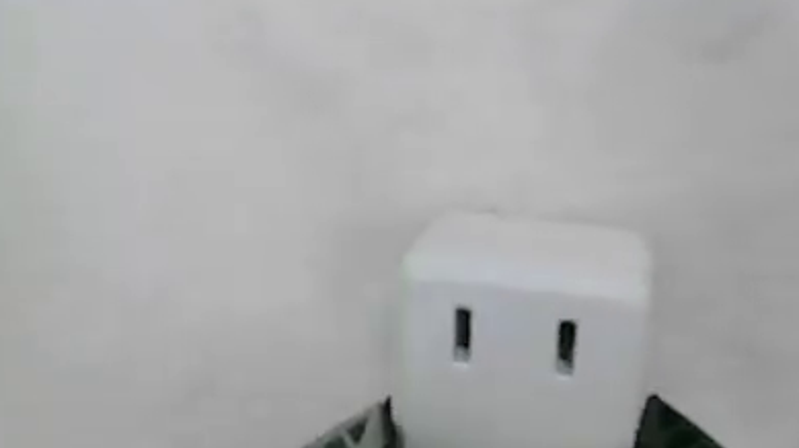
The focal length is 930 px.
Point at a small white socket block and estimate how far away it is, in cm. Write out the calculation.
Pixel: (520, 350)
Endpoints: (394, 413), (633, 434)
Size in the image = sqrt((633 - 394)^2 + (434 - 413)^2) = 240 px
True size ≈ 2.9 cm
Depth = focal length * true size / size in the image = 930 * 2.9 / 240 = 11.2 cm
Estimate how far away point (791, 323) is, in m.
0.113
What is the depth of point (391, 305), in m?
0.113
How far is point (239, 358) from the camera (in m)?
0.117
